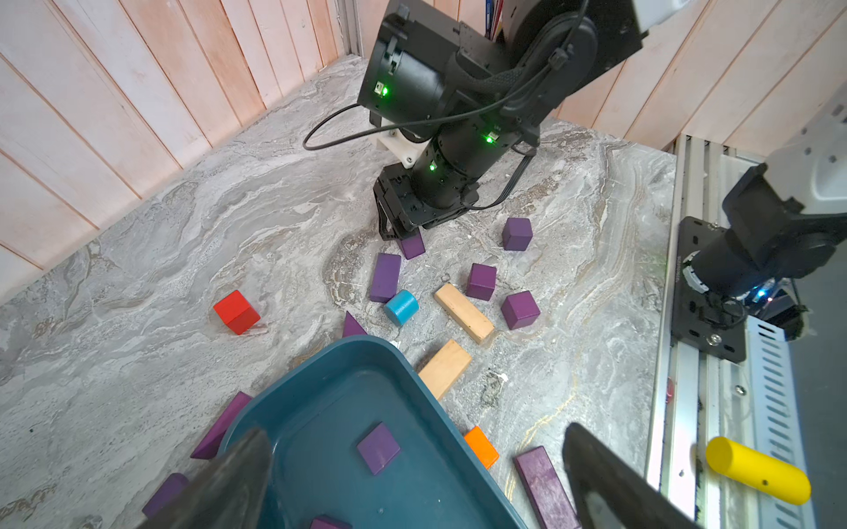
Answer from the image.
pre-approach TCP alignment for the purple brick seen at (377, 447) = Left 0.03 m; down 0.17 m
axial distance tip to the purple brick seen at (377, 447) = 0.11 m
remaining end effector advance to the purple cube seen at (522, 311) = 0.21 m
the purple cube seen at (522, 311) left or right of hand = Right
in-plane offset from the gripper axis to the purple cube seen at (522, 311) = Right 0.12 m; down 0.10 m
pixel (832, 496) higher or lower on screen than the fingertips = Lower
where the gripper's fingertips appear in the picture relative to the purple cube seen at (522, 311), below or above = Below
